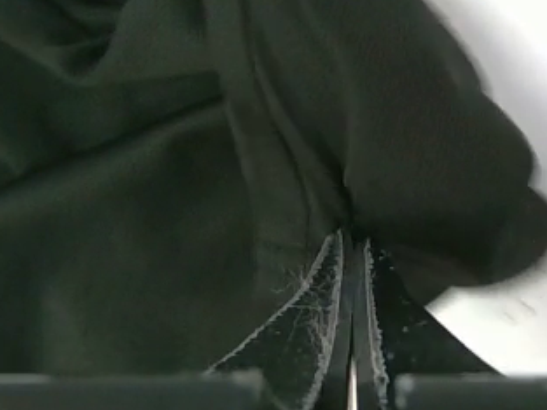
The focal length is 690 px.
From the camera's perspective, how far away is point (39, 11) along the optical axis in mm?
191

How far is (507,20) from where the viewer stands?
17.1cm

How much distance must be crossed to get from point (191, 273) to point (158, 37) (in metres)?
0.068

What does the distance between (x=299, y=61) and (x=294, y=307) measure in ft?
0.274

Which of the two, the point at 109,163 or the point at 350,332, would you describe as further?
the point at 109,163

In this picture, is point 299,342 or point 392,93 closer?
point 299,342

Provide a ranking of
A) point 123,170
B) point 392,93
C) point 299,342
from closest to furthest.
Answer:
point 299,342 → point 392,93 → point 123,170

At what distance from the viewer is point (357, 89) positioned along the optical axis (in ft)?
0.542

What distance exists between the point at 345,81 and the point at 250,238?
58mm

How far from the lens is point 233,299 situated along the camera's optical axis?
0.206 meters

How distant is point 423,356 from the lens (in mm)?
83

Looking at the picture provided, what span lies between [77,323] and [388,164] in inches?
4.16

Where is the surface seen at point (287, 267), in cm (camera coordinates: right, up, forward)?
(0.4, -1.7, 19.4)

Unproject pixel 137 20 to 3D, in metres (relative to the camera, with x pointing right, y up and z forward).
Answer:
(-0.035, 0.048, 0.181)

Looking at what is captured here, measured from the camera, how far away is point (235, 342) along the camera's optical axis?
0.210 metres

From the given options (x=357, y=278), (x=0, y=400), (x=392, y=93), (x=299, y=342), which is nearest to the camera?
(x=0, y=400)

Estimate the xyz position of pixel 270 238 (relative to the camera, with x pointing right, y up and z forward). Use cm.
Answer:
(-0.1, -0.9, 19.4)

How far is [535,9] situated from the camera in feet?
0.554

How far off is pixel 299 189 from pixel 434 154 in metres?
0.037

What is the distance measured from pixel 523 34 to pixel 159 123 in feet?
0.339

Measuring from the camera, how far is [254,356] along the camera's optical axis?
8.6 centimetres

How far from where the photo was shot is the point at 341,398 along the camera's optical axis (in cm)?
7.2

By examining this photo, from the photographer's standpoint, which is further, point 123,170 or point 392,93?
point 123,170
